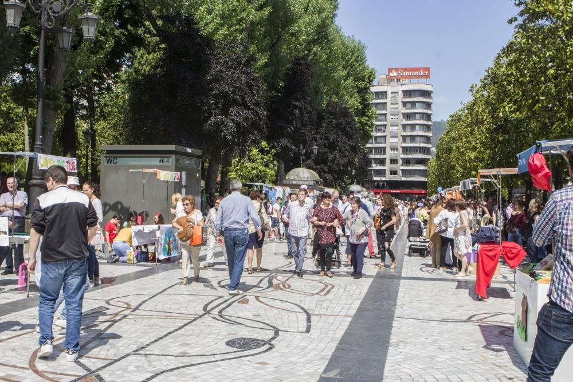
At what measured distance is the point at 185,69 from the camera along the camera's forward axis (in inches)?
1073

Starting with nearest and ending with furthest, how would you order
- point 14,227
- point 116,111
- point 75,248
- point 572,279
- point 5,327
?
point 572,279 → point 75,248 → point 5,327 → point 14,227 → point 116,111

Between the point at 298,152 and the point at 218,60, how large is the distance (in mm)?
15544

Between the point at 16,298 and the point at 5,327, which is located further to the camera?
the point at 16,298

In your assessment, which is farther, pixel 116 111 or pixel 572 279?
pixel 116 111

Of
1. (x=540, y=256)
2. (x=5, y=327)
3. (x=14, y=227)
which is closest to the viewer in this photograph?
(x=5, y=327)

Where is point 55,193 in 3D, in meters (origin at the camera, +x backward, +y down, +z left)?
(-5.59, 0.03, 2.15)

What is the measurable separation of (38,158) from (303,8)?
28.0 m

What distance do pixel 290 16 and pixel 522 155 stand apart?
25932 mm

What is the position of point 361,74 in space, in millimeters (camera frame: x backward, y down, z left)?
(-51844, -10111, -6518)

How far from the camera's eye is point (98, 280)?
33.1ft

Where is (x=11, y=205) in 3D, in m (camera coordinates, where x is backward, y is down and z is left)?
(-11.42, 0.28, 5.25)

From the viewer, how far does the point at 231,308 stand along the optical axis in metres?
8.28

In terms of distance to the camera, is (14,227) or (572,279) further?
(14,227)

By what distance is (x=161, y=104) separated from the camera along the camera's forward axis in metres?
28.4

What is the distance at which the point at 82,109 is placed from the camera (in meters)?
36.6

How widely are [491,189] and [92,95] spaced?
26561 millimetres

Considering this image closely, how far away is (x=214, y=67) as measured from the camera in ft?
91.0

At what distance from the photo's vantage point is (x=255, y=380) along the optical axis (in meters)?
5.14

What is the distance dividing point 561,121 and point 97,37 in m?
16.2

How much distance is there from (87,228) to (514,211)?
13.4 m

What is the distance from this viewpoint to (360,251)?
11930 millimetres

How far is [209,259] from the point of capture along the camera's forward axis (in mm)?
13320
